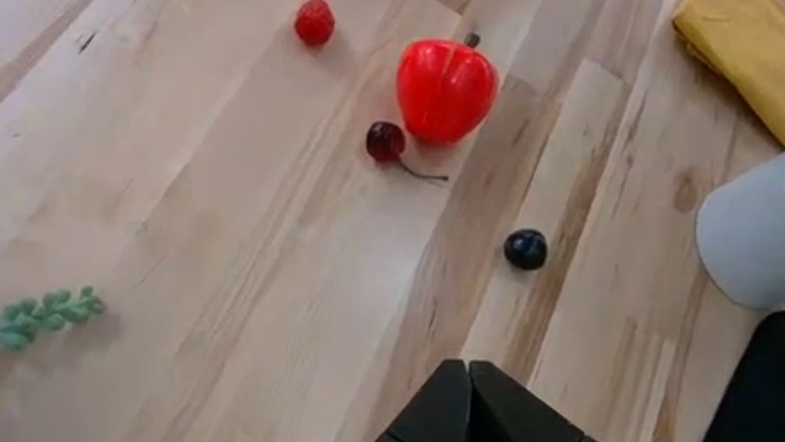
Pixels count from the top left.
1. To get the dark berry sliding away from the dark cherry at [383, 139], which side of it do I hit, left or right, camera view?
left
2. Viewed upside down, would the dark cherry at [383, 139] look higher in the photo than the dark berry?
no
3. If the red pepper at [447, 86] were set centered on the raspberry, would some of the raspberry still show around it when seen from above?
no
4. If I push the dark berry from its left side, will it move toward the centre or away from the centre of the photo?
away from the centre
5. If objects in the photo were listed from top to bottom, which of the red pepper at [447, 86] or the dark berry would come later?
the dark berry
6. To describe the raspberry compared to the red pepper at [447, 86] in real life, which word is inaccurate, smaller or bigger?
bigger
